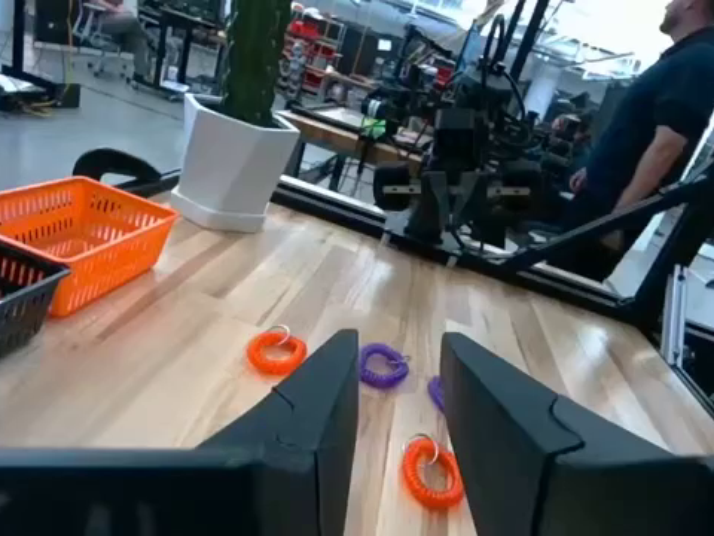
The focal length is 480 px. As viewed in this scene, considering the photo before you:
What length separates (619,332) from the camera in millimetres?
665

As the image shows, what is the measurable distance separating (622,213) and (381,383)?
1.815ft

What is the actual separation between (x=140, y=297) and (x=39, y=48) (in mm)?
4514

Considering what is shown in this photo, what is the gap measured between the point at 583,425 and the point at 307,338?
1.173ft

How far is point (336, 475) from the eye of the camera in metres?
0.070

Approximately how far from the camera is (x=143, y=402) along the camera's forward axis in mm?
292

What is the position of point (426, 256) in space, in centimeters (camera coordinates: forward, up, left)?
(72.0, 1.7, -10.4)

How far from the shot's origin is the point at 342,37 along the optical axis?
2.905 meters

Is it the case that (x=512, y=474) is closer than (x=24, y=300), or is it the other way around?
(x=512, y=474)

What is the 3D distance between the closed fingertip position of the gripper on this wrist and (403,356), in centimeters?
33.0

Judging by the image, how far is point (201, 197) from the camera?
1.929 feet

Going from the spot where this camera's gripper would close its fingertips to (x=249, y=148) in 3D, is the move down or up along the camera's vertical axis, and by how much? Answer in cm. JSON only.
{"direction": "up", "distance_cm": 15.9}

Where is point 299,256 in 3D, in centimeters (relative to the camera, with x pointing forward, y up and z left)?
(57.4, 1.3, 6.8)

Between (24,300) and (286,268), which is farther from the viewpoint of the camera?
(286,268)

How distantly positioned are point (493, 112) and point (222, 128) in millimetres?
318

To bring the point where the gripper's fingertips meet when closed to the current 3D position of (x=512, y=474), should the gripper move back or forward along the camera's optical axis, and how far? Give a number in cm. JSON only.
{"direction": "back", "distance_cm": 4.0}

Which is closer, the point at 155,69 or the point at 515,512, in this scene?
the point at 515,512

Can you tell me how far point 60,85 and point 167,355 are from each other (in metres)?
4.140

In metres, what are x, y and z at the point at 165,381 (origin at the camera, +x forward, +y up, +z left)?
(0.315, -0.074, 0.125)

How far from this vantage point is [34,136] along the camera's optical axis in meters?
3.151

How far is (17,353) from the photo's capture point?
29.9 cm

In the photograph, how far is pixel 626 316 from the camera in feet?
2.449

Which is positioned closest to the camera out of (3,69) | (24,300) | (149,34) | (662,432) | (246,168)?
(24,300)

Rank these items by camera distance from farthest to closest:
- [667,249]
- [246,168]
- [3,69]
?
[3,69] > [667,249] > [246,168]

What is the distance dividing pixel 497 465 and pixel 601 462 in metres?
0.024

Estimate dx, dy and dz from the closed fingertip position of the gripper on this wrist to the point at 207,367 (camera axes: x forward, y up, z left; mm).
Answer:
(232, -50, 118)

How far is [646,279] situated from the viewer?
2.459 feet
